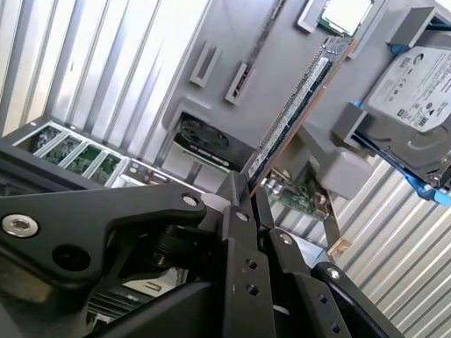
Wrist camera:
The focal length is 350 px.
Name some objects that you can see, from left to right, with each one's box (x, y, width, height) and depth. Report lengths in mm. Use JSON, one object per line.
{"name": "green circuit board", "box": [43, 136, 37, 29], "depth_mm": 307}
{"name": "green circuit board", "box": [66, 146, 36, 29], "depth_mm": 308}
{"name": "green circuit board", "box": [90, 155, 30, 29], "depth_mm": 308}
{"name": "black graphics card", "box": [174, 113, 79, 58], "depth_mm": 295}
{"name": "green circuit board", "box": [276, 182, 49, 39], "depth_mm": 331}
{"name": "blue plastic clip", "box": [390, 45, 20, 11], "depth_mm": 322}

